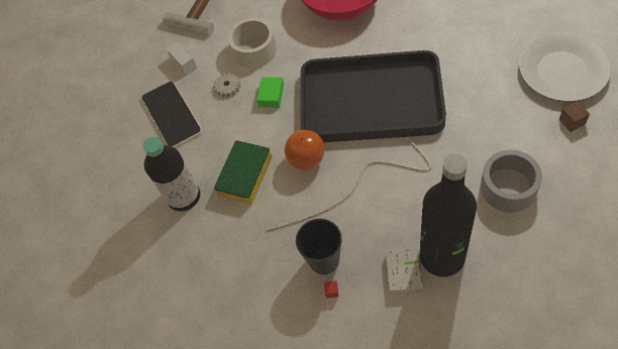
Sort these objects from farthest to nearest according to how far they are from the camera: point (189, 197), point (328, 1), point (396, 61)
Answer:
point (328, 1)
point (396, 61)
point (189, 197)

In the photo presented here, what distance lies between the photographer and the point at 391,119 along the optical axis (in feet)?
4.044

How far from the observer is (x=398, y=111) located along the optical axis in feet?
4.068

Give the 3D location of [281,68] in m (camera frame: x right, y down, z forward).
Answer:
(-0.057, -0.217, 1.332)

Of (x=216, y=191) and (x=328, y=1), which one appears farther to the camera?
(x=328, y=1)

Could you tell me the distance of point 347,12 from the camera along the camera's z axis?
4.266 ft

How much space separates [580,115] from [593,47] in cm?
17.6

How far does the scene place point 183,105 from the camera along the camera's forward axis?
1304mm

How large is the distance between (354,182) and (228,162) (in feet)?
0.764

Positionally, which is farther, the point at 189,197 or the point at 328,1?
the point at 328,1

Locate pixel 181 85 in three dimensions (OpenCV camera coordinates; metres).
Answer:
(-0.262, -0.183, 1.342)

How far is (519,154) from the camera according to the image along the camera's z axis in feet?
3.643

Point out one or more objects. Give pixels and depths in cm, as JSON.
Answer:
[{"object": "bottle", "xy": [171, 175], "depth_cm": 108.8}, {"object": "sponge", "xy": [242, 171], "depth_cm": 118.1}, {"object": "block", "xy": [574, 116], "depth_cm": 115.2}, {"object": "box", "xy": [403, 271], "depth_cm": 106.0}]

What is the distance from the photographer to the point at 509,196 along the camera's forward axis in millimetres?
1074

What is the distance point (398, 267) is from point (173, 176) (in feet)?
1.323

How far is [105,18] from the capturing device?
1.465m

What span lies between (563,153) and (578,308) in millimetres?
284

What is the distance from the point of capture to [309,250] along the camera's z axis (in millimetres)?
1100
